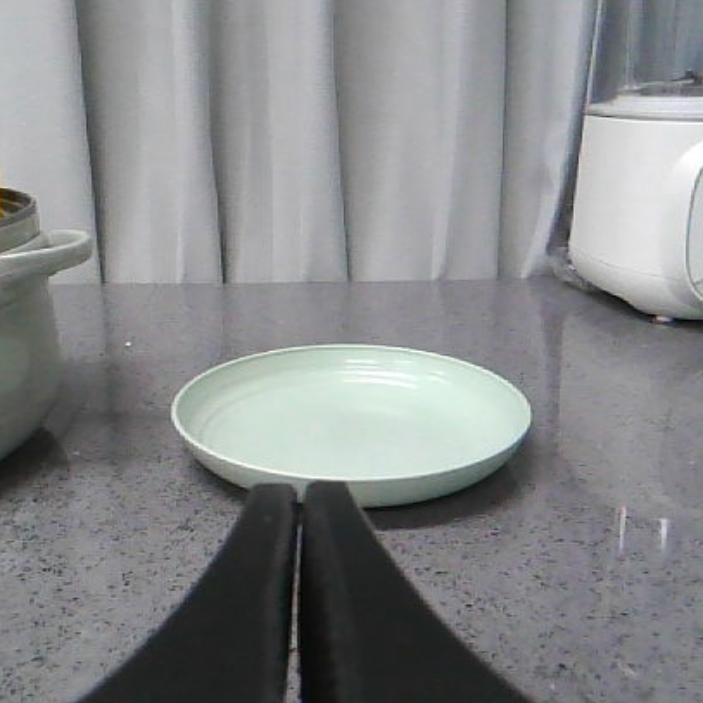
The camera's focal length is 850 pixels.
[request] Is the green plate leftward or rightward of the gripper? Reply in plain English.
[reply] Should be right.
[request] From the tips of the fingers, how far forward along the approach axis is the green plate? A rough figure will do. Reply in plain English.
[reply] I'd say 35 centimetres.
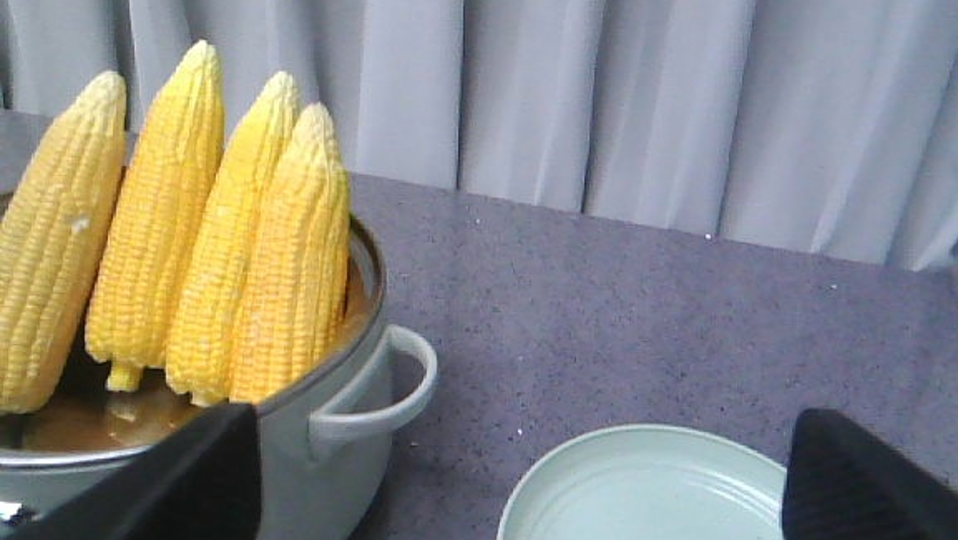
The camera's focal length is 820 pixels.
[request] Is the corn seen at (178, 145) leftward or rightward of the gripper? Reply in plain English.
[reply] Should be left.
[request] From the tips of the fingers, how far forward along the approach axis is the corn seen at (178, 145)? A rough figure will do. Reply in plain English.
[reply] I'd say 34 centimetres.
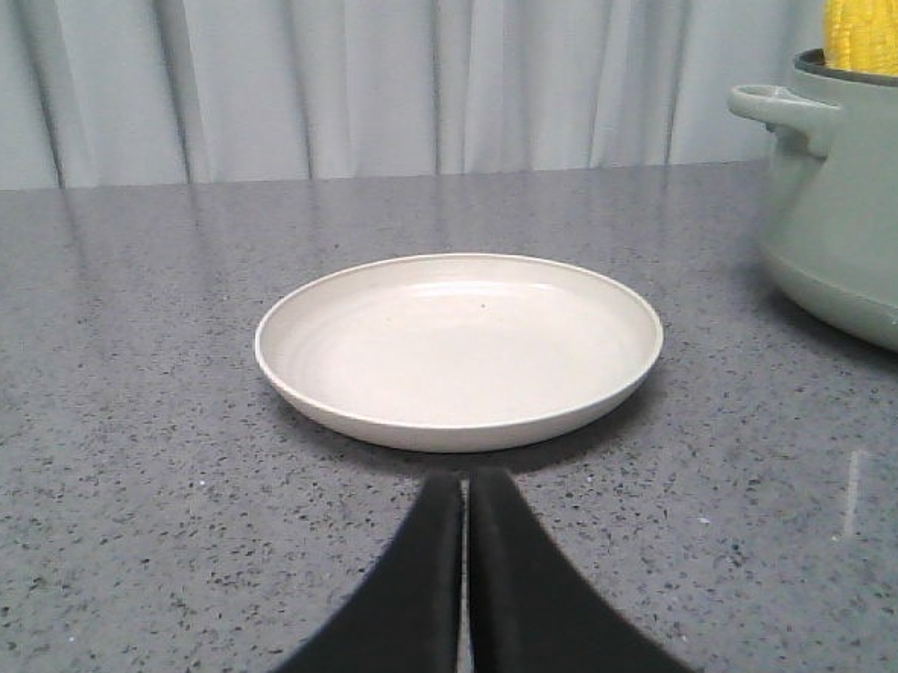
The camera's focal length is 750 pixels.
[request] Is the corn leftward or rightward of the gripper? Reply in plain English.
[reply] Should be right.
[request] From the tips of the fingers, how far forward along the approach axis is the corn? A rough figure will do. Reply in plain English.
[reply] I'd say 32 centimetres.
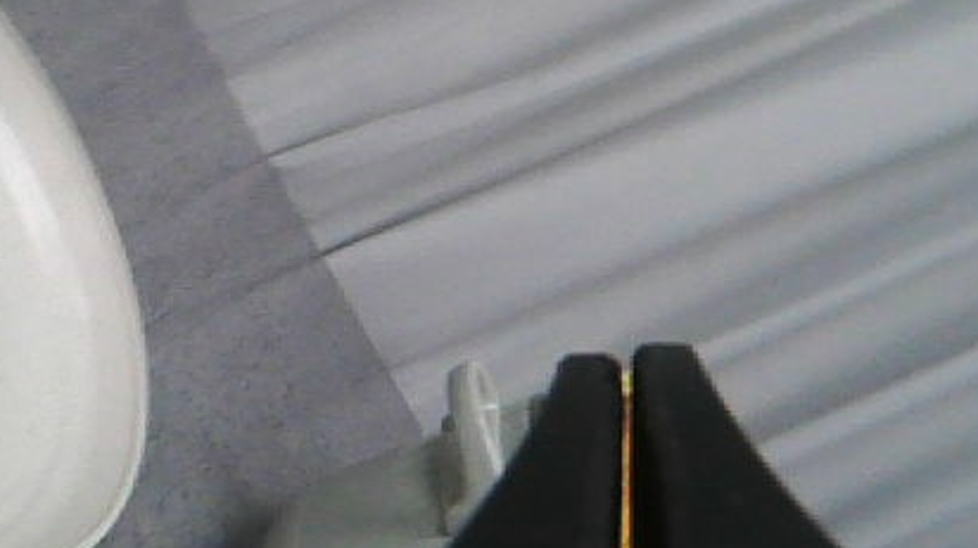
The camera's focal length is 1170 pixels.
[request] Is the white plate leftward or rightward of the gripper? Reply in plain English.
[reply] Should be left.
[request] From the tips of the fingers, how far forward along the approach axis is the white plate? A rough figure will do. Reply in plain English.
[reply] I'd say 22 centimetres.
